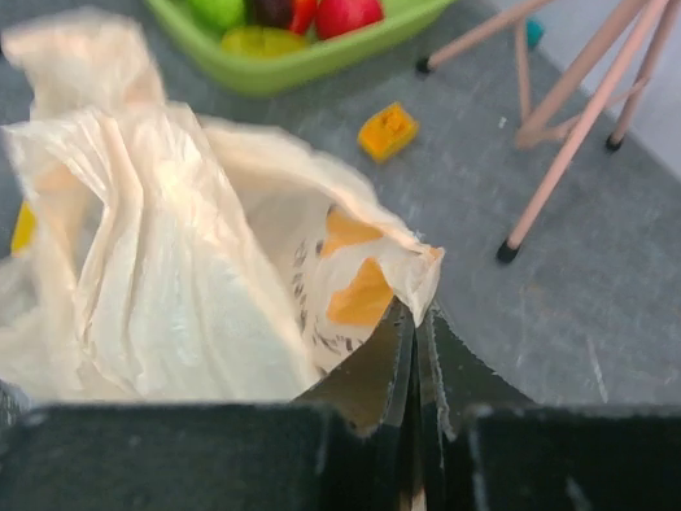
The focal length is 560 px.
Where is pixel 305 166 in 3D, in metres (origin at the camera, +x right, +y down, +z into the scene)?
(-0.012, -0.031, 0.201)

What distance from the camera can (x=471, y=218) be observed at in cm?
59.8

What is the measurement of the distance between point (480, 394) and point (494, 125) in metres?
0.63

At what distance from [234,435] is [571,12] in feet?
2.54

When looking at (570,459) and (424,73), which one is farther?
(424,73)

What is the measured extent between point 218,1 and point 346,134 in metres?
0.18

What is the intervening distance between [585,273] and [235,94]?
42.8 centimetres

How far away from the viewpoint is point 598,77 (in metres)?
0.69

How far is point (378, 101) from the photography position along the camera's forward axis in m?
0.64

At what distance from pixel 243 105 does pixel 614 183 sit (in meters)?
0.45

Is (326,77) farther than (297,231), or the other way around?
(326,77)

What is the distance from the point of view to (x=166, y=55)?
60.8 cm

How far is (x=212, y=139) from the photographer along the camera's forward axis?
208 mm

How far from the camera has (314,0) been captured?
2.019 feet

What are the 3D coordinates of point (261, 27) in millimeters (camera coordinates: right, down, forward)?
(-79, -233, 582)

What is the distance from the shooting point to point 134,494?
0.107 feet

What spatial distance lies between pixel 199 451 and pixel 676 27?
2.385 ft

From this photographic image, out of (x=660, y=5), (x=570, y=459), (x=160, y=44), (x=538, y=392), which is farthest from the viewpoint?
(x=160, y=44)

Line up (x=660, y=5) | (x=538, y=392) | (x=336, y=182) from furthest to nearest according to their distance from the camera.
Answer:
(x=538, y=392), (x=660, y=5), (x=336, y=182)

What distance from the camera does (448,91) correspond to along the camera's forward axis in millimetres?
665

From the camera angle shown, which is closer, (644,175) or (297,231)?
(297,231)

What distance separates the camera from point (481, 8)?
2.414 ft

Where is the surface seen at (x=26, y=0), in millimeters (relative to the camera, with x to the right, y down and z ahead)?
(-312, -257, 603)
